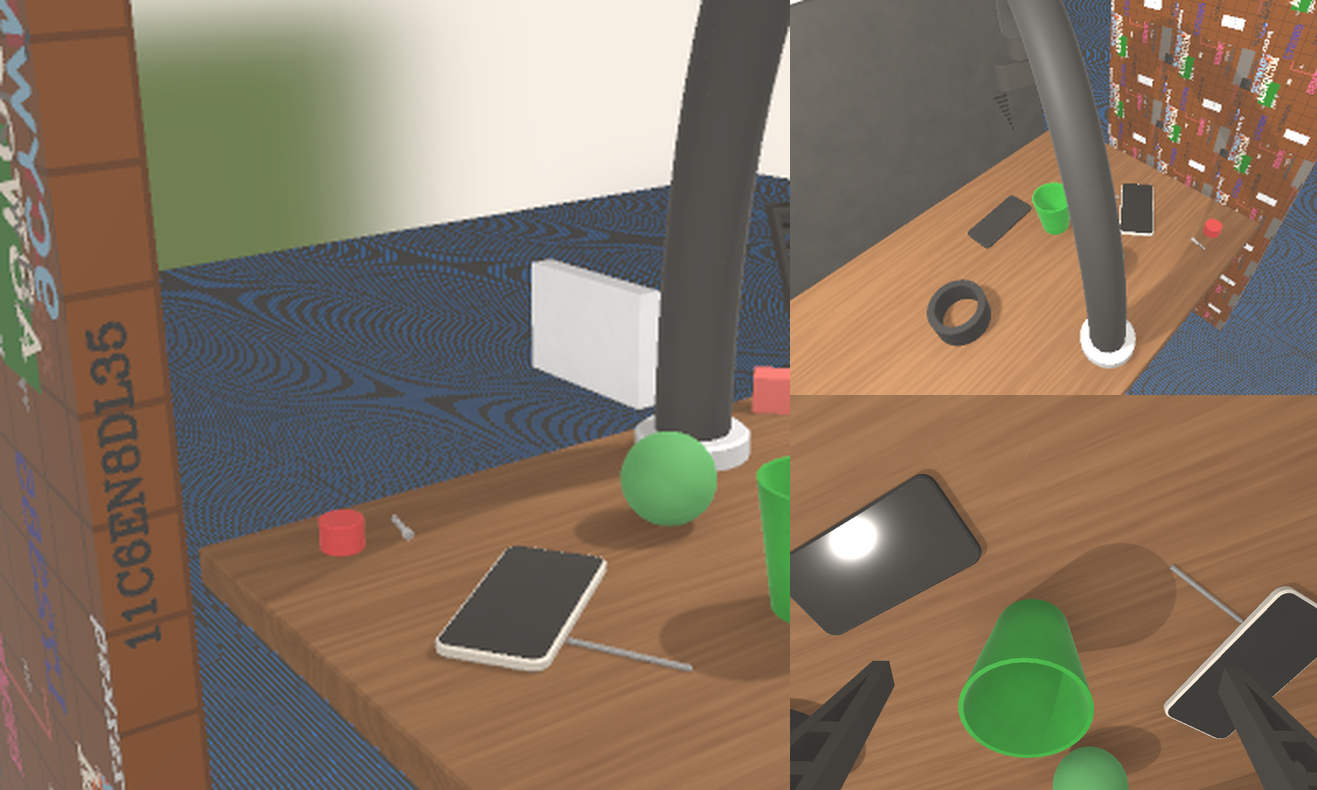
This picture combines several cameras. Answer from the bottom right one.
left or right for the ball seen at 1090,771 right
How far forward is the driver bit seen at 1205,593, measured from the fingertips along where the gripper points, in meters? ~0.181 m
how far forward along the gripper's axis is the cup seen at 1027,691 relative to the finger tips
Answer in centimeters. ~14.6 cm
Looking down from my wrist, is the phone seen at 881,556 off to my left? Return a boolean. true
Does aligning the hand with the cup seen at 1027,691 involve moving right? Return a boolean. false
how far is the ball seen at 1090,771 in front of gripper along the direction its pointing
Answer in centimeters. ~14.2 cm
